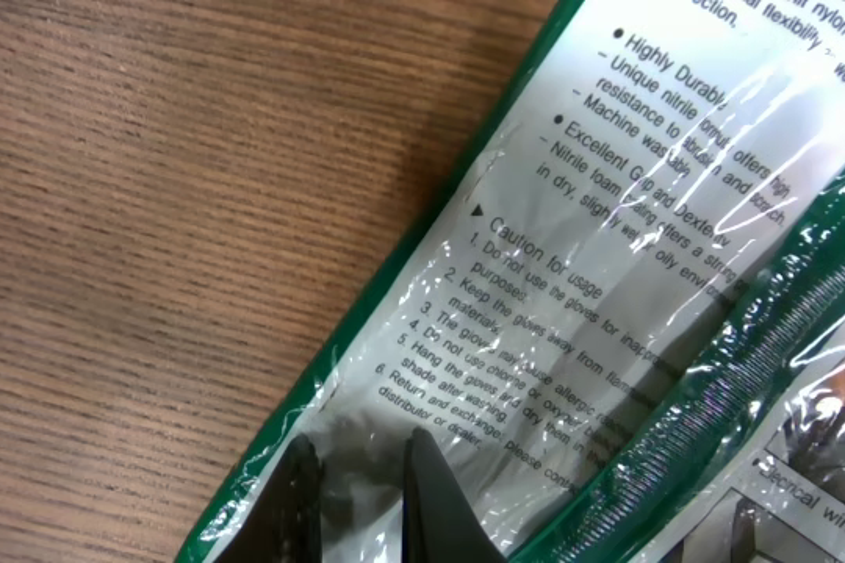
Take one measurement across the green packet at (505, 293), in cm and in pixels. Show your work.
True span ~ 6.2 cm
Opposite edges: (416, 223), (655, 409)
Span in pixels = sqrt((655 - 416)**2 + (409 - 223)**2) = 303 px
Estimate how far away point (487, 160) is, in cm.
9.2
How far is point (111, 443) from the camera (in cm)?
10.3
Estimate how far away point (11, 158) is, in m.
0.092
